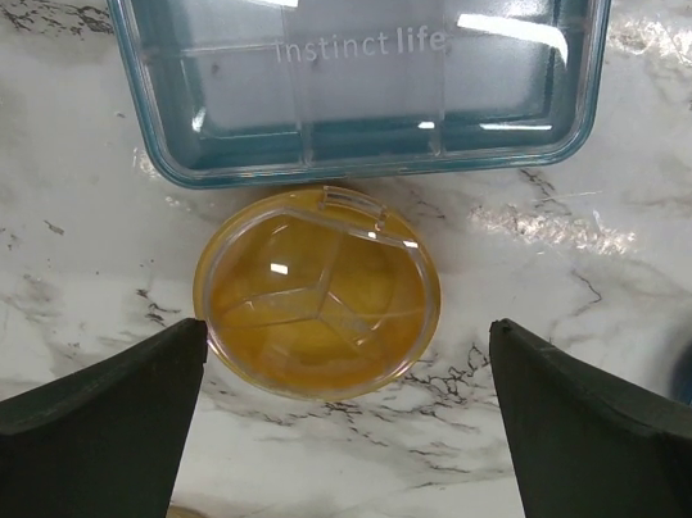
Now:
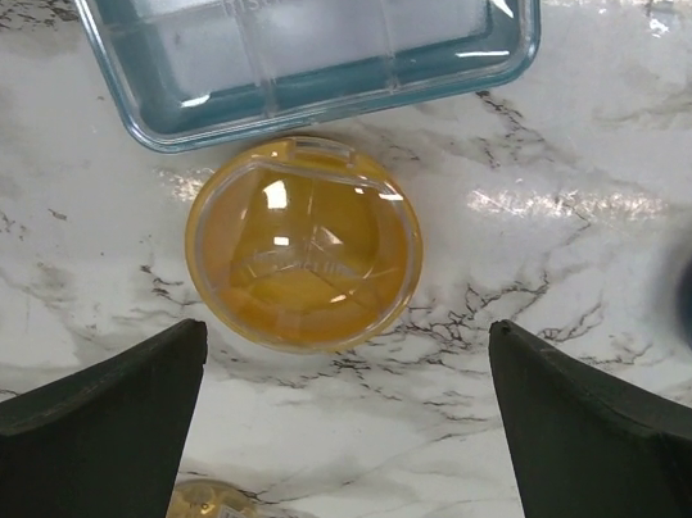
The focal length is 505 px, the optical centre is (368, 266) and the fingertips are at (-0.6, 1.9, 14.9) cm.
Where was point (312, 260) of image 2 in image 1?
[323, 307]
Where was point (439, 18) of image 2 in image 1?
[496, 92]
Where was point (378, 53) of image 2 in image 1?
[427, 117]
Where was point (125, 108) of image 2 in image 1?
[151, 134]
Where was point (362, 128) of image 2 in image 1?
[393, 181]
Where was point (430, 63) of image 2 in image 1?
[479, 134]
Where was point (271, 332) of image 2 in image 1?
[268, 373]
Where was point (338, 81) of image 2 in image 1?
[381, 139]
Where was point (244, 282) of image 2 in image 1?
[249, 320]
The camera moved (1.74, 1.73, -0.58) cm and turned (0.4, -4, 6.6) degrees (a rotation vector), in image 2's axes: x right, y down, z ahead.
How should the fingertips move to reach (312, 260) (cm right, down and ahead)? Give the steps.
In image 1: (323, 307)
Lens distortion: small
With the camera's turn undone = (323, 307) rotated by (-0.4, 4, -6.6) degrees = (363, 313)
Shift in y = 313 - 260 = 53 px
Pixels from centre = 313 - 266 = 47 px
Depth = (focal length * move down - pixels from centre * move ahead) / shift = (505 * 1.73 - 47 * (-0.58)) / 53 = (873.65 - (-27.26)) / 53 = 900.91 / 53 = 17.0 cm
Right of the camera = (x - centre x) * depth / focal length = (312 - 368) * 17.0 / 505 = -1.9 cm
Down from the camera = (y - centre y) * depth / focal length = (260 - 266) * 17.0 / 505 = -0.2 cm
From the fingertips = (right, down, depth) - fingertips = (-1.9, -0.2, 17.0) - (-0.6, 1.9, 14.9) = (-1.3, -2.1, 2.1) cm
Is that point where the fingertips would close? no
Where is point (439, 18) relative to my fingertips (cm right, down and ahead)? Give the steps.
In image 1: (496, 92)
Lens distortion: small
With the camera's turn undone = (496, 92) rotated by (-0.4, 4, -6.6) degrees = (513, 77)
Shift in x = 513 - 439 = 74 px
Pixels from centre = 513 - 368 = 145 px
Depth = (focal length * move right - pixels from centre * move ahead) / shift = (505 * 1.74 - 145 * (-0.58)) / 74 = (878.7 - (-84.1)) / 74 = 962.8 / 74 = 13.0 cm
Right of the camera = (x - centre x) * depth / focal length = (439 - 368) * 13.0 / 505 = 1.8 cm
Down from the camera = (y - centre y) * depth / focal length = (18 - 266) * 13.0 / 505 = -6.4 cm
From the fingertips = (right, down, depth) - fingertips = (1.8, -6.4, 13.0) - (-0.6, 1.9, 14.9) = (2.4, -8.3, -1.9) cm
Is that point where the fingertips would close? no
